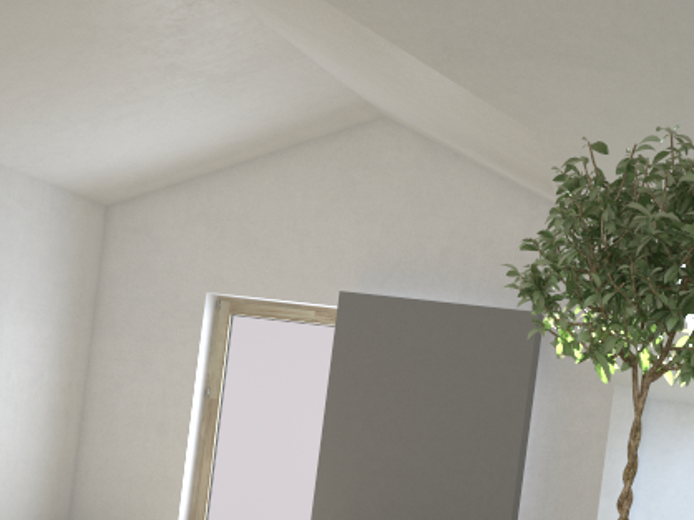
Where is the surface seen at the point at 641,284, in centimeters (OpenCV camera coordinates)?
(79, 6, 399)

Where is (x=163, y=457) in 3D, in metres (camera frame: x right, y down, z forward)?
(-1.50, 1.63, 12.43)

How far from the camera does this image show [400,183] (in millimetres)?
12047

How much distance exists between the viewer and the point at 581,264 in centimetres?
393

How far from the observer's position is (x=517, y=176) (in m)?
11.0

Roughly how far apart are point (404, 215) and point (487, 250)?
2.46 ft

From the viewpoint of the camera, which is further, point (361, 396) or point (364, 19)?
point (361, 396)

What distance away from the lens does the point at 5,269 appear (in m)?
11.8

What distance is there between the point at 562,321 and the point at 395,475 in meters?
7.47

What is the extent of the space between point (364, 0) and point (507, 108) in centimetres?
92

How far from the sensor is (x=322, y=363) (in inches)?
483

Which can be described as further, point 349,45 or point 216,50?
point 216,50

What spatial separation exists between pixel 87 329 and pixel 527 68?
20.9ft

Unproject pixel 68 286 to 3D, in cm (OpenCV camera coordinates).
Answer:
(-220, 25, 1252)

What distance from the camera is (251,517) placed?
12279 mm

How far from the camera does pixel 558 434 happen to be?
36.8 ft

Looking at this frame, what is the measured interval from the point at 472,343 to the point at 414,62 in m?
3.91

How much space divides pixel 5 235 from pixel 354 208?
2.61 meters

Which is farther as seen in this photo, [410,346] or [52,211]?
[52,211]

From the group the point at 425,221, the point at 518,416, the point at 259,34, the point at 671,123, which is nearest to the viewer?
the point at 671,123

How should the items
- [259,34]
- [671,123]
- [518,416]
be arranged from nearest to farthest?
[671,123]
[259,34]
[518,416]

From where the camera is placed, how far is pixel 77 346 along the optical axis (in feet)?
41.5

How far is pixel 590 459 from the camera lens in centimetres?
1109
